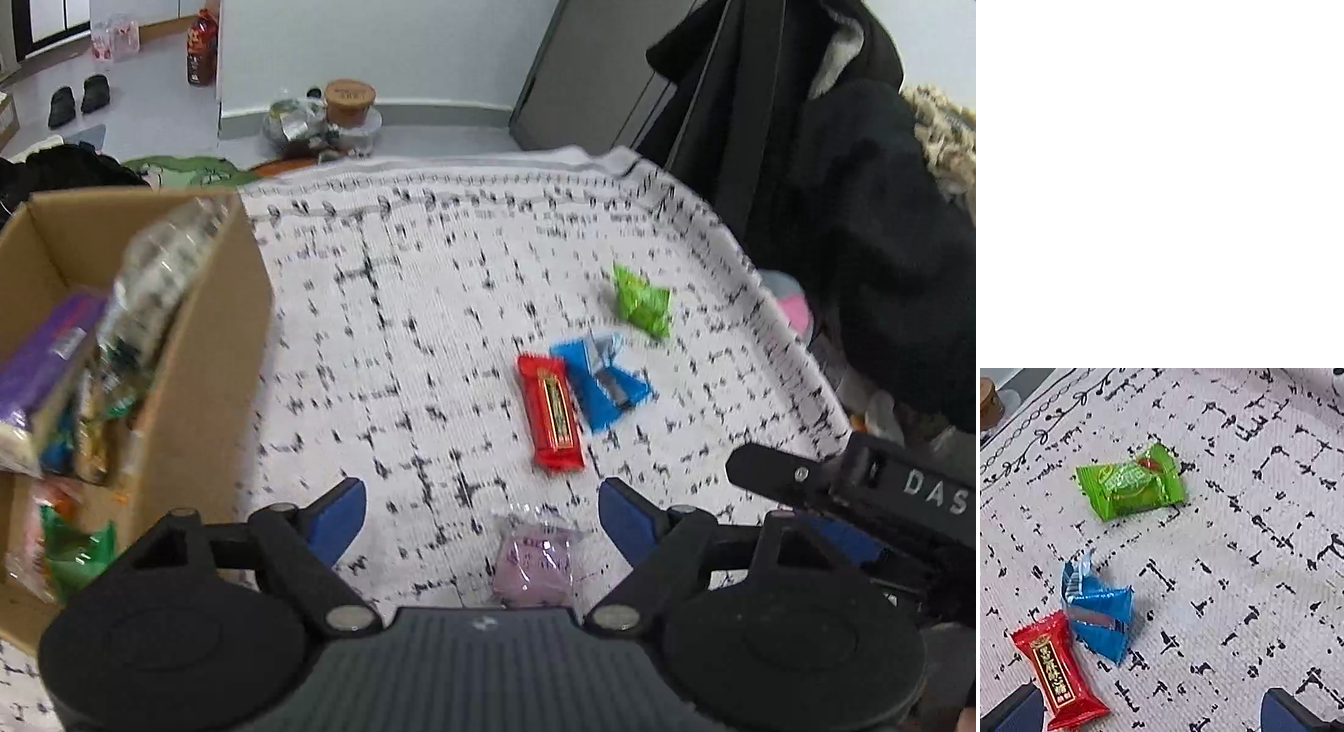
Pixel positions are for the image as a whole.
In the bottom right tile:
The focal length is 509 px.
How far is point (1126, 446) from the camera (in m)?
0.343
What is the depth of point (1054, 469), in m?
0.359
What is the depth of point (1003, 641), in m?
0.308
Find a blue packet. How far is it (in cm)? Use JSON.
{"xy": [1100, 613], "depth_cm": 25.9}
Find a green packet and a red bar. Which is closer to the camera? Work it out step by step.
Green packet: pixel (1130, 480), depth ≈ 28.9 cm
Red bar: pixel (1059, 670), depth ≈ 26.2 cm
Compare the depths: 26.2 < 28.9
Closer: red bar
